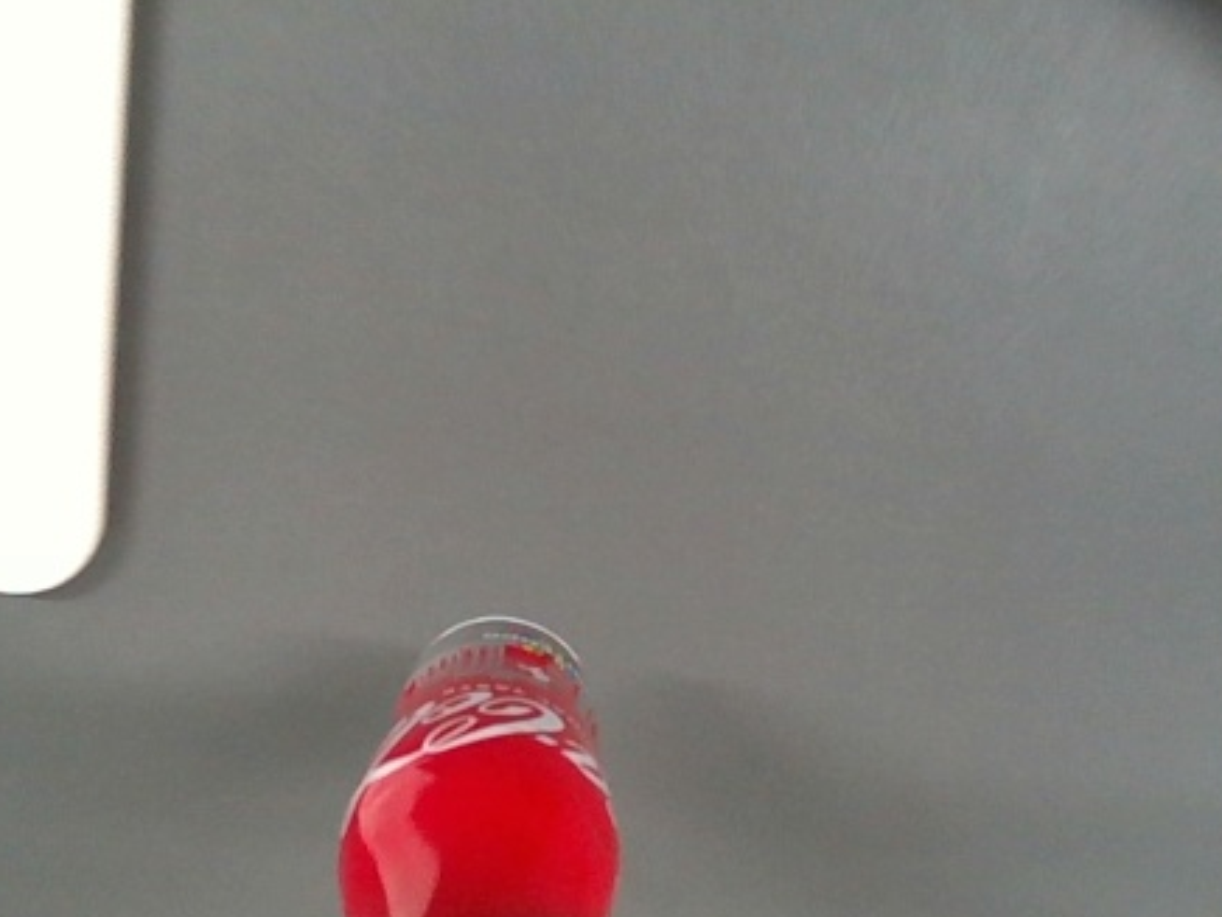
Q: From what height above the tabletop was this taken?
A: 16.1 in
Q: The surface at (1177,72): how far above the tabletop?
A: 0.0 in
